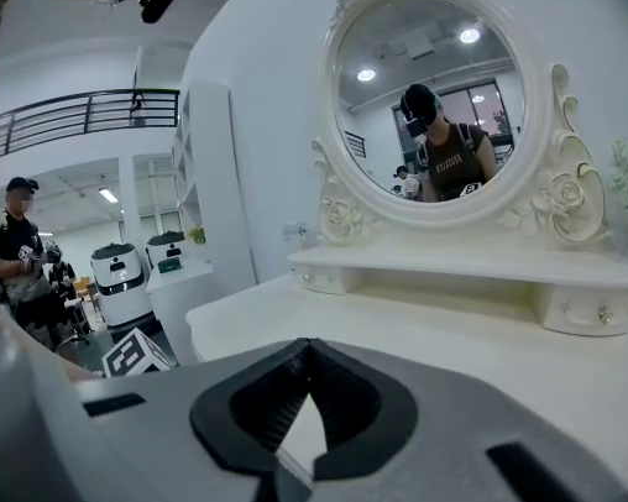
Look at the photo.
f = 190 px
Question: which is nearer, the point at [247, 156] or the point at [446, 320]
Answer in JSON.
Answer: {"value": "point at [446, 320]"}

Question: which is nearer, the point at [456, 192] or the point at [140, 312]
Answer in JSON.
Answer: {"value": "point at [456, 192]"}

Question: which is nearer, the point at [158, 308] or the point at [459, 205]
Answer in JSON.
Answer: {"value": "point at [459, 205]"}

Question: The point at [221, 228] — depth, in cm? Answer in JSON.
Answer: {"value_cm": 97.4}

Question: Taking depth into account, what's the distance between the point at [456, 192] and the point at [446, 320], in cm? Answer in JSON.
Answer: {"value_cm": 24.9}

